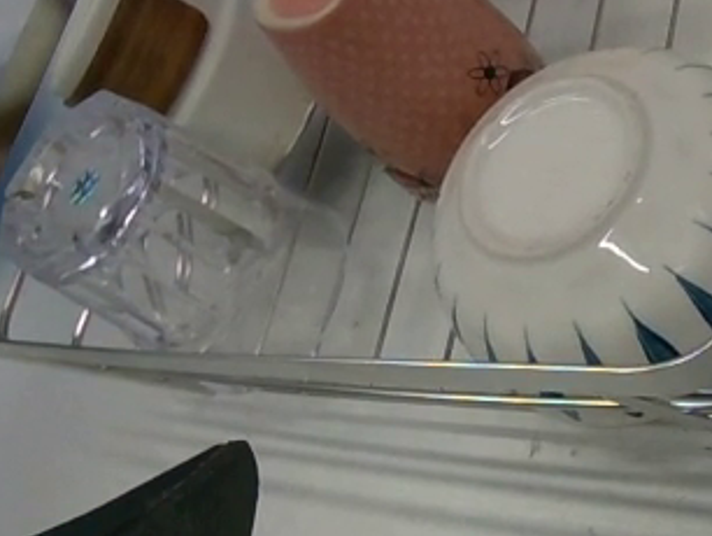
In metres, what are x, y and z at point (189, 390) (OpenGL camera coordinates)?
(-0.071, -0.054, -0.415)

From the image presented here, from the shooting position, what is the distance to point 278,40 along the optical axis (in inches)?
11.01

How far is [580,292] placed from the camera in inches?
8.58

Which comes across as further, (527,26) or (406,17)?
(527,26)

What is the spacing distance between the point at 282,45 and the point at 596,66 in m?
0.09

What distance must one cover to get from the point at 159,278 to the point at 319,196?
120mm

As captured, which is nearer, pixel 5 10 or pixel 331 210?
pixel 331 210

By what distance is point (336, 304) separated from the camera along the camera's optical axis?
0.35 metres

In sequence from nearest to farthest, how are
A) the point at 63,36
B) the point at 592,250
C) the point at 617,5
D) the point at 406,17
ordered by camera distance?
the point at 592,250
the point at 406,17
the point at 617,5
the point at 63,36

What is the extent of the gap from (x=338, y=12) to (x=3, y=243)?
133 mm

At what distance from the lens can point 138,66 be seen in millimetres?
345

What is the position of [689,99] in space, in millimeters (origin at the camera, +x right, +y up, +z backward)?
(84, 43, -223)

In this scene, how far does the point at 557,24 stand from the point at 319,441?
191mm

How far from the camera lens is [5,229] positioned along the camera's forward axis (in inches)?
12.43

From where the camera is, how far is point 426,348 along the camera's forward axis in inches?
13.27

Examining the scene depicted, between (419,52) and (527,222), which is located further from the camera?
(419,52)

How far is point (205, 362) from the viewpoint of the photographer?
268 millimetres

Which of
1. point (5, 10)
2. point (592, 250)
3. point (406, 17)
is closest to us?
point (592, 250)

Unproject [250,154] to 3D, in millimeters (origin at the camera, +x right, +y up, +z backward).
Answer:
(-39, 42, -365)

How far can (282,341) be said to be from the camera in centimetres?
36.2

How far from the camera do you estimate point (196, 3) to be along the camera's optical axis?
0.35m

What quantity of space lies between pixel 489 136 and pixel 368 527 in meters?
0.15

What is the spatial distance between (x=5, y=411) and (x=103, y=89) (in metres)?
0.22
